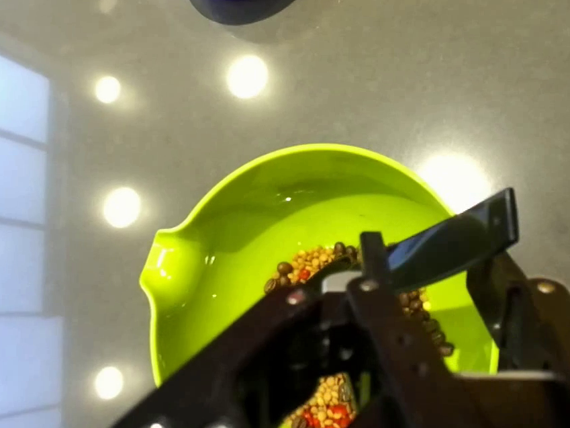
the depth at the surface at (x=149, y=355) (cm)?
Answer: ~40.0 cm
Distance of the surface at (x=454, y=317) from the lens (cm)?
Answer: ~27.5 cm
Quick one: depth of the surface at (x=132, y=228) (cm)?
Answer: ~43.2 cm
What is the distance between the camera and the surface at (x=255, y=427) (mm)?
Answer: ~99 mm
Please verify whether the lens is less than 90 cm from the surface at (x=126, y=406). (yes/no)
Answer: yes
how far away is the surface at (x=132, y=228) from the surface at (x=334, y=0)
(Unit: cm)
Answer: ~24.8 cm
